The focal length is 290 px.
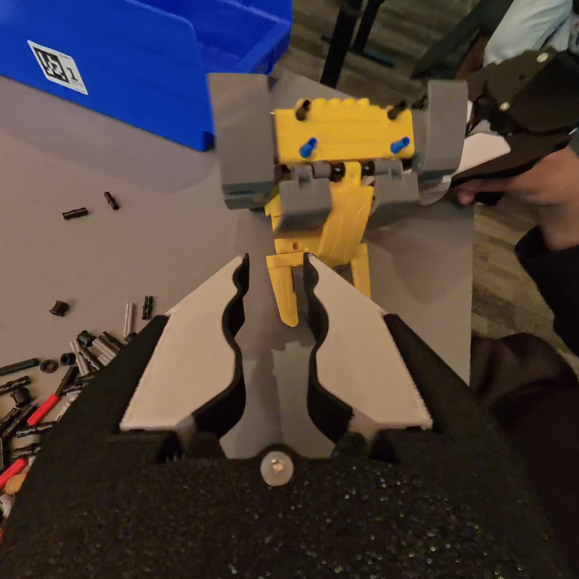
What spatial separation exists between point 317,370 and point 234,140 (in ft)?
0.311

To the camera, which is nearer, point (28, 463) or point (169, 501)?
point (169, 501)

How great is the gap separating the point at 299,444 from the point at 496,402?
253 mm

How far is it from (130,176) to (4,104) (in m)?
0.141

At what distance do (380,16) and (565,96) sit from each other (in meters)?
3.392

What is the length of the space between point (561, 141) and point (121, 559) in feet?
0.971

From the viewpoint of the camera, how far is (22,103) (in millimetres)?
250

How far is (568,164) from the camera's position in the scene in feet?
0.826

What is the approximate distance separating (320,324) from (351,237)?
66 millimetres

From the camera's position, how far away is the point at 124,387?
0.227 ft

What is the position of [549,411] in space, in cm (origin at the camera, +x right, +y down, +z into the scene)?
(23.4, 11.0, 27.0)

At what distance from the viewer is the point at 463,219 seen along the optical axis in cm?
30.1

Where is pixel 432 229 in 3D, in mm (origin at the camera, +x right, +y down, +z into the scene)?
(138, -59, 284)

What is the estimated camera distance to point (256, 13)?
1.045ft

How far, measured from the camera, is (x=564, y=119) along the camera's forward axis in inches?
7.82

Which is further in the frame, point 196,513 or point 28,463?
point 28,463

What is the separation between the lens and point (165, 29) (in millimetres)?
181

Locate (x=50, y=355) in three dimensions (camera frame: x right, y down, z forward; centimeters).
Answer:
(-14.1, 3.9, 16.3)

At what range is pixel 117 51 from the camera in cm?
20.5

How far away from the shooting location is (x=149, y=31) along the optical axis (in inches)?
7.31
